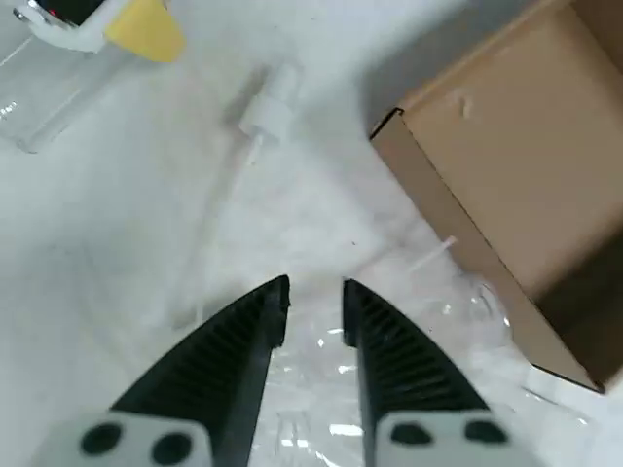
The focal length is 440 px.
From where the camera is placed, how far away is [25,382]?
8.54 inches

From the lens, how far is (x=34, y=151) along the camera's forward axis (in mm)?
226

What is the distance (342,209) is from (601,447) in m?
0.197

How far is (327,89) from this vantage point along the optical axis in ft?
0.809

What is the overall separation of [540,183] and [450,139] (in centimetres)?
6.0

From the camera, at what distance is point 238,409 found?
0.087 m

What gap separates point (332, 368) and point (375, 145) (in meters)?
0.123

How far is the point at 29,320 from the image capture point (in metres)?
0.219

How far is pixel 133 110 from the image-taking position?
23.3 centimetres

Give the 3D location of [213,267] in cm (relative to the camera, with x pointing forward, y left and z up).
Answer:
(23.1, 5.7, -1.7)

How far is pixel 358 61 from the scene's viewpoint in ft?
0.823

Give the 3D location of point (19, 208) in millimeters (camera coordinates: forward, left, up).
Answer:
(223, 153, 13)

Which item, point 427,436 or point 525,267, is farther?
point 525,267

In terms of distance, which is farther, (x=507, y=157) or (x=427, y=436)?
(x=507, y=157)

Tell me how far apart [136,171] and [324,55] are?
12.1 cm

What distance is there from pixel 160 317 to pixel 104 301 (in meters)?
0.029

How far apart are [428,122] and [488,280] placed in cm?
9.5

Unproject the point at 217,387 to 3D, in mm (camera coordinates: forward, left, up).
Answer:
(89, 21, -31)

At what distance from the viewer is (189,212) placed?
23.2 cm

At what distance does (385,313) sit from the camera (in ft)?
0.386
